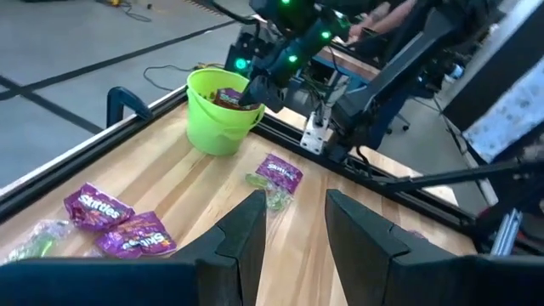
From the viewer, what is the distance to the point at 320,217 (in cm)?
50.4

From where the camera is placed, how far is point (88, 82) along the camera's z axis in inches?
77.51

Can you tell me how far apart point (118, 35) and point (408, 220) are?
10.107ft

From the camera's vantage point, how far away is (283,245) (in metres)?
0.428

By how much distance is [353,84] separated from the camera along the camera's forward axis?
157.1cm

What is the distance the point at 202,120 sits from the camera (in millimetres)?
477

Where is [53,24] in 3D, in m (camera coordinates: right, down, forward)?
(-1.957, -1.168, 2.427)

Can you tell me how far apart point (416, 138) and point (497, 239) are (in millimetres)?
3047

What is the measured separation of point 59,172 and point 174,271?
1.434ft

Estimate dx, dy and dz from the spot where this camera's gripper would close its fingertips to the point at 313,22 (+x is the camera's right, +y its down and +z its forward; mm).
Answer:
(46, -208, 281)

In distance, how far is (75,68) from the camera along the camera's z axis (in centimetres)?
203.3

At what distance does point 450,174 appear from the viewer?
0.563 metres

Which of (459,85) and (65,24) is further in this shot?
(459,85)

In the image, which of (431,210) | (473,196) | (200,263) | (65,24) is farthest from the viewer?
(473,196)

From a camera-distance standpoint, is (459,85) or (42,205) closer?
(42,205)

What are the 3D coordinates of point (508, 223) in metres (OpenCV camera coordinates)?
(0.476, 0.137, 0.552)

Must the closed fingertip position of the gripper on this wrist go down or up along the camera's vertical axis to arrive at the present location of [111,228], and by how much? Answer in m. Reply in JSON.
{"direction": "down", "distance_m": 0.074}

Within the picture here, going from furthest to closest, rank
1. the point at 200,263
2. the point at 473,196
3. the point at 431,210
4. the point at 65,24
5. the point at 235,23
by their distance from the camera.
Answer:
the point at 235,23, the point at 473,196, the point at 65,24, the point at 431,210, the point at 200,263

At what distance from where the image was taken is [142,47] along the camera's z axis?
2681 mm

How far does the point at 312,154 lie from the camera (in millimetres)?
620

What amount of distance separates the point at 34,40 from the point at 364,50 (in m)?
2.474

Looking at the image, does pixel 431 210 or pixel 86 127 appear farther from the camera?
pixel 86 127

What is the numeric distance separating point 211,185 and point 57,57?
235.4cm

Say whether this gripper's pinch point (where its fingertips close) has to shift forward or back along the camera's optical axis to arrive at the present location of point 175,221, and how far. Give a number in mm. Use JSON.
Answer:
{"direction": "forward", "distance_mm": 286}

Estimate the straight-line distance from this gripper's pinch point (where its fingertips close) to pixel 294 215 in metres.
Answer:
0.387

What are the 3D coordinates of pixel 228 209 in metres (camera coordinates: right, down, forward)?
(-0.074, 0.088, 0.446)

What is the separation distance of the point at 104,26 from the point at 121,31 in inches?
6.05
